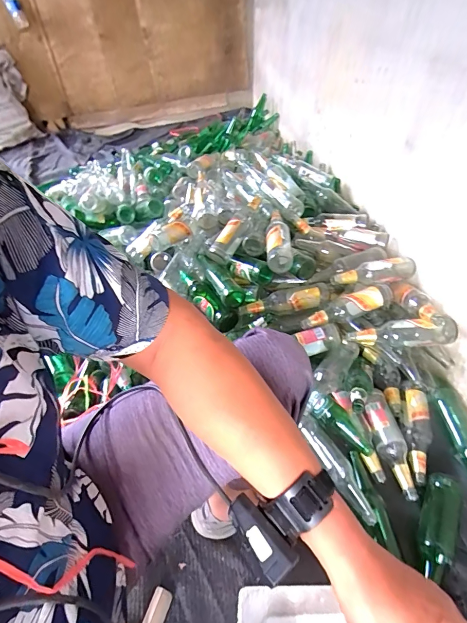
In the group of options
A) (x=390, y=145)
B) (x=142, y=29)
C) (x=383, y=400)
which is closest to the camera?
(x=383, y=400)

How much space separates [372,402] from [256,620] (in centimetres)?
53.2

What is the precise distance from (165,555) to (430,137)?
3.749ft

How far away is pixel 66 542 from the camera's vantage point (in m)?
0.263

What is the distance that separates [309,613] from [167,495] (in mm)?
365

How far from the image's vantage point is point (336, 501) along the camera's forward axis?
305mm

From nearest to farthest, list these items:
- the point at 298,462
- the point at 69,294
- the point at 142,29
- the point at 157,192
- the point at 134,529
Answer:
the point at 69,294 < the point at 298,462 < the point at 134,529 < the point at 157,192 < the point at 142,29

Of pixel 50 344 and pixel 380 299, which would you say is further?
pixel 380 299

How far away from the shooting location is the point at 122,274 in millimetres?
304

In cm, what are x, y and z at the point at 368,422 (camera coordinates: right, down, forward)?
(33.6, 27.6, 87.4)

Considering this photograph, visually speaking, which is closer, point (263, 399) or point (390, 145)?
point (263, 399)

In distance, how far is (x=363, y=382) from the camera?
0.849 meters

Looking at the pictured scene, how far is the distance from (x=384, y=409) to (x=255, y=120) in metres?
1.827

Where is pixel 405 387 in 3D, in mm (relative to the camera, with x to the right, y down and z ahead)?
(456, 203, 935)

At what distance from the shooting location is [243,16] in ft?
6.433

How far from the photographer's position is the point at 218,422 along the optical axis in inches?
13.09

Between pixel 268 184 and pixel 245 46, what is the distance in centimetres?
148.1

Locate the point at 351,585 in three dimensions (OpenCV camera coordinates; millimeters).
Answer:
(96, 223, 286)

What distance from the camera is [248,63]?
2.149 m

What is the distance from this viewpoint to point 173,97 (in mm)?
2448

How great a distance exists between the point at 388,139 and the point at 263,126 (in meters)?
1.192

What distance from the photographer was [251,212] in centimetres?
107.1
